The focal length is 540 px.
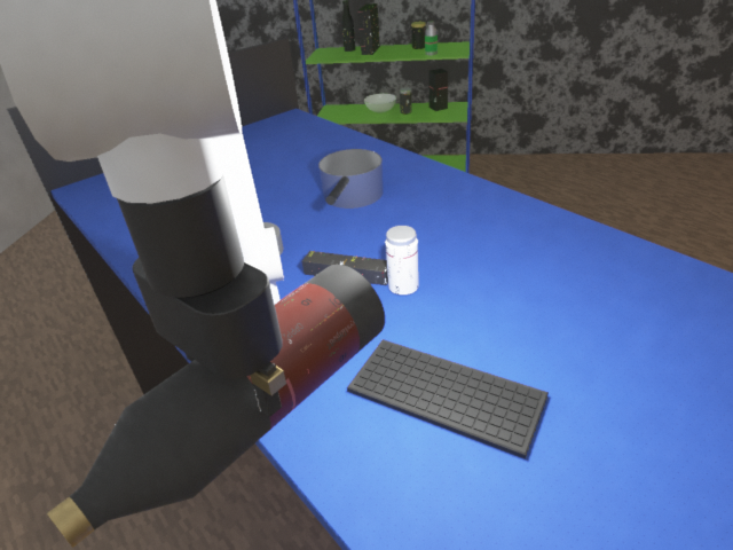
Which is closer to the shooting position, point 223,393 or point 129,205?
point 129,205

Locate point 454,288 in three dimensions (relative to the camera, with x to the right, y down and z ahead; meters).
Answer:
(0.182, 0.027, 1.112)

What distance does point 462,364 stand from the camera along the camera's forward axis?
91.7 cm

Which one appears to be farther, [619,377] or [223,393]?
[619,377]

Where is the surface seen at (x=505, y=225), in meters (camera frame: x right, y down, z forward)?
(0.336, -0.120, 1.293)

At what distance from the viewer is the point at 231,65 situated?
1868 mm

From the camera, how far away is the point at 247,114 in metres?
1.982

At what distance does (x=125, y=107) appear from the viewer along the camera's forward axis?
27.7 centimetres

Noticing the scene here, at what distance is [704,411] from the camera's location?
818 mm

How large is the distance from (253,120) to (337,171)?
26.00 inches

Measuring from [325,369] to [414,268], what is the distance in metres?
0.610

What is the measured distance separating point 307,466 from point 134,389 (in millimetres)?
1699

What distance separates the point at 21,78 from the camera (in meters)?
0.259

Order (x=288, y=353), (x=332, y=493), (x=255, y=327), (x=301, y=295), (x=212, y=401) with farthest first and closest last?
(x=332, y=493) → (x=301, y=295) → (x=288, y=353) → (x=212, y=401) → (x=255, y=327)

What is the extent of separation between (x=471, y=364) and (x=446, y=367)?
53 mm

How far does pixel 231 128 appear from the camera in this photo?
308 mm

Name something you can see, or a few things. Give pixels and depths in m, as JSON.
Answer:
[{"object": "pot", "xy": [355, 186], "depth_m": 1.381}, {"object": "box", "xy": [362, 265], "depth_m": 1.139}, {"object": "bottle", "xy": [218, 410], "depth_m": 0.410}, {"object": "jar", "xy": [402, 259], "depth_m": 1.046}]

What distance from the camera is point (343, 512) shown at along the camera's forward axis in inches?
28.84
